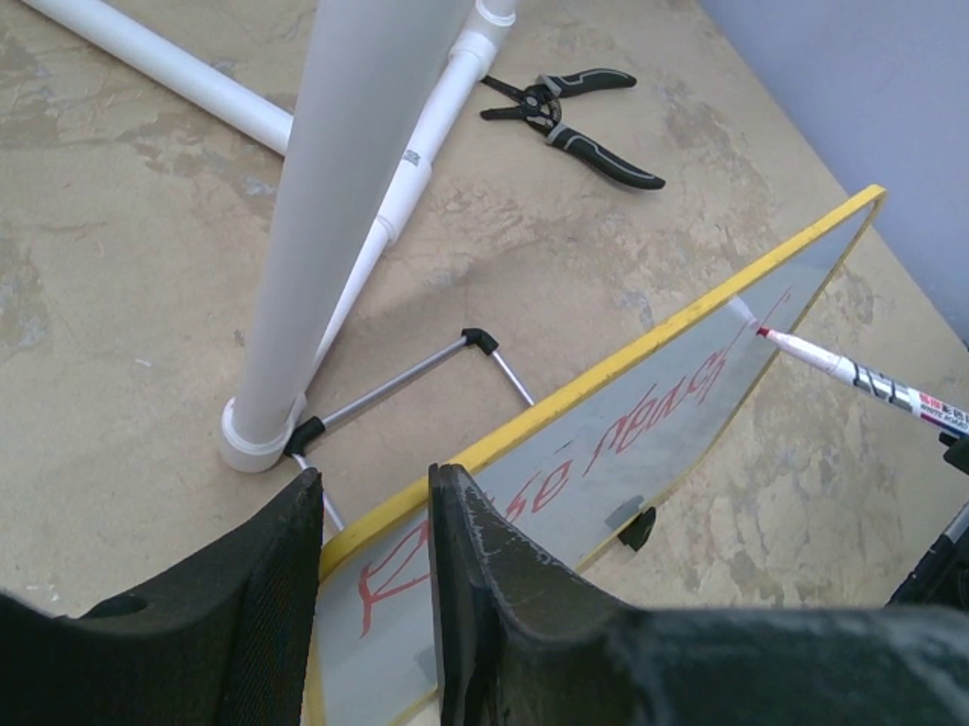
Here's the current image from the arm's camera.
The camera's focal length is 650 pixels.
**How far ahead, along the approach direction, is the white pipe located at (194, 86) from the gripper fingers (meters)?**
0.321 m

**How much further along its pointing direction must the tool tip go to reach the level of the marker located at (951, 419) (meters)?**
0.075 m

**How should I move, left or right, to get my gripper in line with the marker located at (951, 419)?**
right

